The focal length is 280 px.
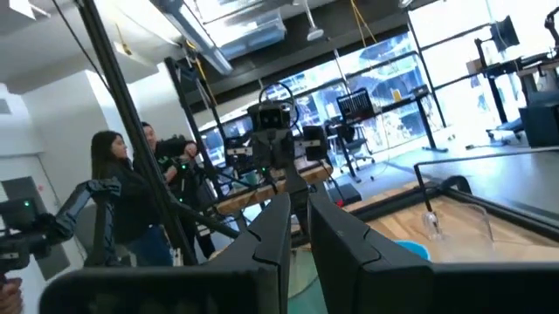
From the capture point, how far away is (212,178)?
7.466ft

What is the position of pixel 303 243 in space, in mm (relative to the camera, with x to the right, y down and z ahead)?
(72, 239, 788)

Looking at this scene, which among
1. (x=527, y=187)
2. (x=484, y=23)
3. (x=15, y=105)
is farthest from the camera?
(x=484, y=23)

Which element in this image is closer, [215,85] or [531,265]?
[531,265]

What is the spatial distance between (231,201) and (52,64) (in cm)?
290.1

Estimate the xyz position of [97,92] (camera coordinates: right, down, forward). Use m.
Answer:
(-2.157, -0.775, 3.378)

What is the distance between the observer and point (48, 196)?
10.913 ft

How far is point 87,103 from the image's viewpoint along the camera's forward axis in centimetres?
335.3

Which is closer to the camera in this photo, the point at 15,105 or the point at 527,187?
the point at 527,187

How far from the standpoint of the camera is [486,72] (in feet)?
12.12

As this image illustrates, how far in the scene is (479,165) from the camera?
10.804ft

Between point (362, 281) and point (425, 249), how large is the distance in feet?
0.98

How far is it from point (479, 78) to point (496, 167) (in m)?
1.68

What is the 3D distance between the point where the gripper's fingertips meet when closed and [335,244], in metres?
0.03

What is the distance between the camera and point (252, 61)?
4.26 m

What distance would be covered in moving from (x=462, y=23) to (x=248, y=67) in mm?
3137

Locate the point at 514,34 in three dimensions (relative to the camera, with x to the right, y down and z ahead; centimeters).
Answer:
(286.5, -149.1, 340.6)

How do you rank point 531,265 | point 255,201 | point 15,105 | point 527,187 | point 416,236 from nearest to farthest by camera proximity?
point 531,265 < point 416,236 < point 255,201 < point 527,187 < point 15,105

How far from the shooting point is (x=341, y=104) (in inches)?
161.22

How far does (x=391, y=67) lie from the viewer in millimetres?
4169

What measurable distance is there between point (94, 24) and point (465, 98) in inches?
182.43

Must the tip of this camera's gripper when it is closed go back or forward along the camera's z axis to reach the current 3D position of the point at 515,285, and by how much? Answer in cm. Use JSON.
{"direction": "back", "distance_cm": 7.3}

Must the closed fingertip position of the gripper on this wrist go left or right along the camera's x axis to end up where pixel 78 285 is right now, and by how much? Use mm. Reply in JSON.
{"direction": "left", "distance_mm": 35}

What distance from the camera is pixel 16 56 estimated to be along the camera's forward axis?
281.9 cm

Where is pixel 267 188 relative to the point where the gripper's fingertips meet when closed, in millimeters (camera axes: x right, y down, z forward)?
(-74, 186, 1745)

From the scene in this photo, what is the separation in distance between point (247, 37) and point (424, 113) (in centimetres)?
276.5
